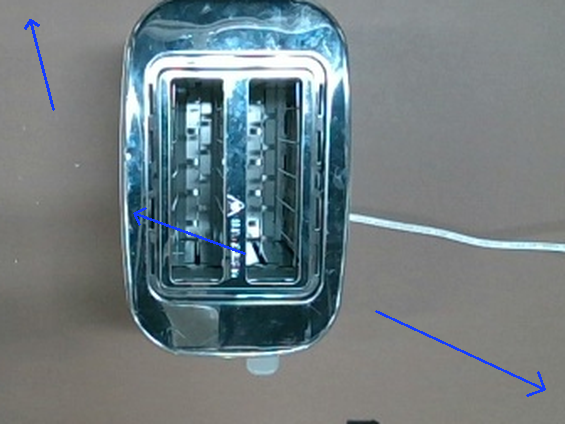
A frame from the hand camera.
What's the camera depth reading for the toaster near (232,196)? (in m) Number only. 0.438
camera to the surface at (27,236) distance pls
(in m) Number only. 0.597
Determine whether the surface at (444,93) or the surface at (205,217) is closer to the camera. surface at (205,217)
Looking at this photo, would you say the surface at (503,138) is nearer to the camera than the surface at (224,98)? Nope.
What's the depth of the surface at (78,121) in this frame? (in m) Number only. 0.589
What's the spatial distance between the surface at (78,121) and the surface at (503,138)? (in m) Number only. 0.402
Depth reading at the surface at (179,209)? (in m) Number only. 0.469
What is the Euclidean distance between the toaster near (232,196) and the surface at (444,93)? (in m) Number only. 0.286
